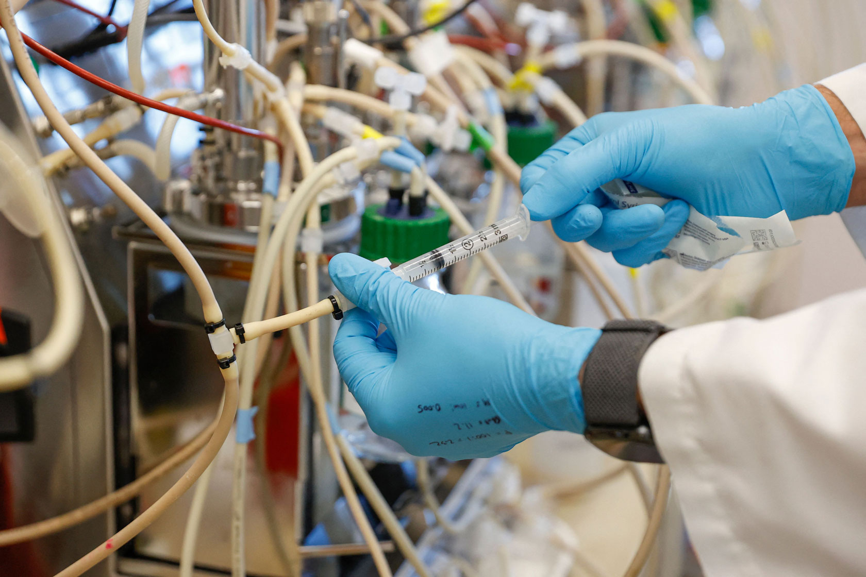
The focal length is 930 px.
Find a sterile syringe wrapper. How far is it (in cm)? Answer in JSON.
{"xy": [709, 229], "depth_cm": 53.9}
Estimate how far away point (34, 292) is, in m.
0.510
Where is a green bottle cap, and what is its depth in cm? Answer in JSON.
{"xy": [402, 234], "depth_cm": 53.4}
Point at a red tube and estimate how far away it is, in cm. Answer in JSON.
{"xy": [146, 99], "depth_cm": 47.9}
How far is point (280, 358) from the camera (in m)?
0.547
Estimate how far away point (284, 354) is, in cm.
54.7
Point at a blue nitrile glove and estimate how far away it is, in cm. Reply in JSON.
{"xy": [692, 170], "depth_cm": 55.5}
